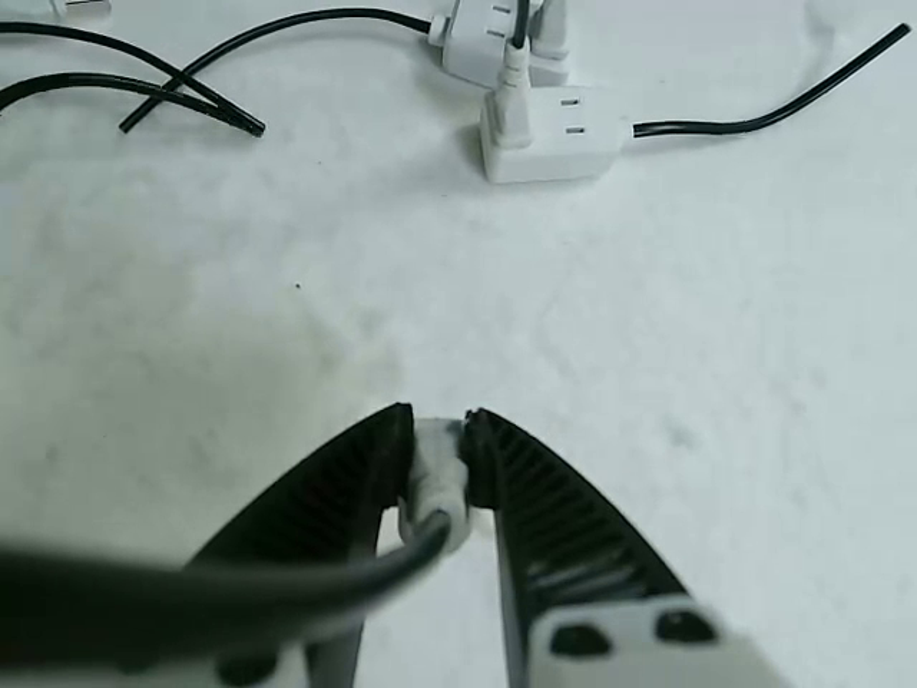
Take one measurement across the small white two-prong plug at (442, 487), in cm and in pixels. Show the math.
True size ≈ 1.1 cm
Opposite edges: (409, 487), (467, 487)
Size in pixels = 467 − 409 = 58 px
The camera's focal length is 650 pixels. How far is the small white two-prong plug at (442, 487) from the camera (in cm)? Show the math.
Depth = focal length × true size ÷ size in pixels = 650 × 1.1 ÷ 58 = 12.3 cm
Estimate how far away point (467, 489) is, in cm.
12.3
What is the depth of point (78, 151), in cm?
23.3
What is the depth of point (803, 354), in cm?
23.6
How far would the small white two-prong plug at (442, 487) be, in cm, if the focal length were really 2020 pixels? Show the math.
Depth = focal length × true size ÷ size in pixels = 2020 × 1.1 ÷ 58 = 38.3 cm
